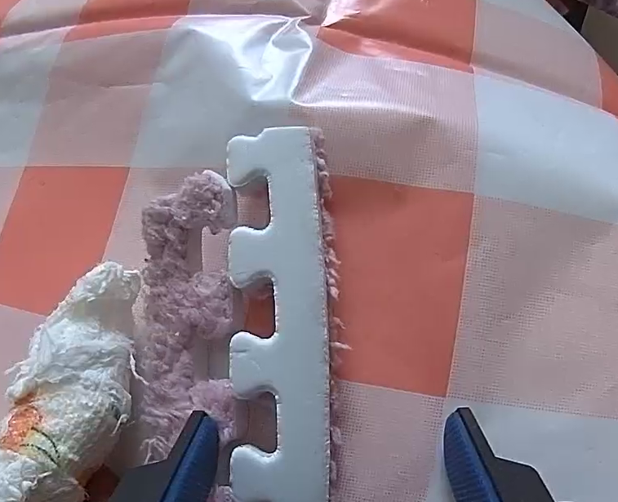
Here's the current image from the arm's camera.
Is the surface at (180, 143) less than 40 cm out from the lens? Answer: Yes
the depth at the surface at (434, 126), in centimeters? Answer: Around 14.2 cm
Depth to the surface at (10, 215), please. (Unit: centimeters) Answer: Around 17.2 cm
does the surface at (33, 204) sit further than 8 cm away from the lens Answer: Yes
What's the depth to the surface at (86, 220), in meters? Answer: Around 0.162 m
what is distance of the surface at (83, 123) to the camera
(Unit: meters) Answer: Around 0.175 m
